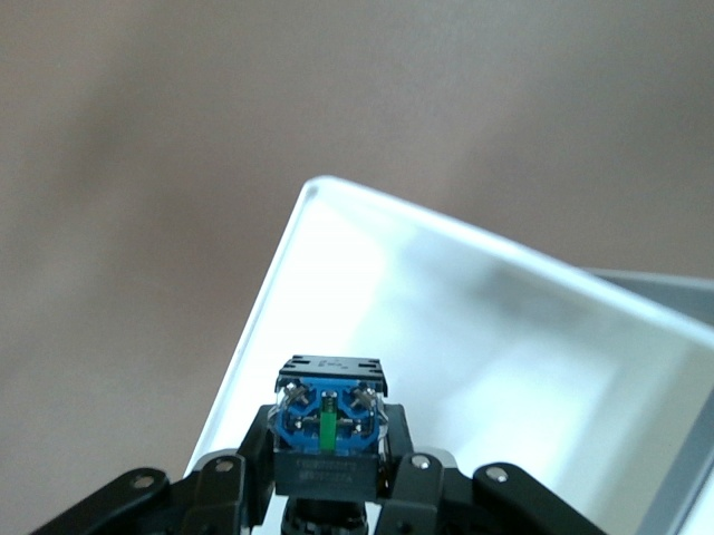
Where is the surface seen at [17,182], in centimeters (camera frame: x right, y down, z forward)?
(-33.6, -8.6, 42.0)

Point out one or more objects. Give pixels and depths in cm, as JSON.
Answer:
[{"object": "yellow button", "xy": [330, 435], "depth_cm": 13.0}]

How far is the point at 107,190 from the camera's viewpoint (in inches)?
16.41

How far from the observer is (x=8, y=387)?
0.44 meters

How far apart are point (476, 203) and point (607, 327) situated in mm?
178

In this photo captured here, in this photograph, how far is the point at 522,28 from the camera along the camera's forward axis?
0.39 metres

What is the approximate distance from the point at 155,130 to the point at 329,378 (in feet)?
1.22

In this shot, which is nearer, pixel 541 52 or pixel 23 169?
pixel 541 52

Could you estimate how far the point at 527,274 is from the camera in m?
0.27

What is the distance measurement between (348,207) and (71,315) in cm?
35.5

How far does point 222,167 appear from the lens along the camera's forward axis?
0.41m

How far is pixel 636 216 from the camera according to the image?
1.311 ft

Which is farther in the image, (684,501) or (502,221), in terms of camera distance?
(502,221)

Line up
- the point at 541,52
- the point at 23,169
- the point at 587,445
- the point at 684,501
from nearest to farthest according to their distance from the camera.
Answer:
the point at 684,501
the point at 587,445
the point at 541,52
the point at 23,169

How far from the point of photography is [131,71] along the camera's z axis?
0.41 meters

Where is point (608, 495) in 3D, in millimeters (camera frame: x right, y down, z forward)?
(141, 129, 243)

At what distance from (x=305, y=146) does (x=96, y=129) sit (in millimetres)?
203

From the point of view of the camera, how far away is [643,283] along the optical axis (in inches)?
15.20
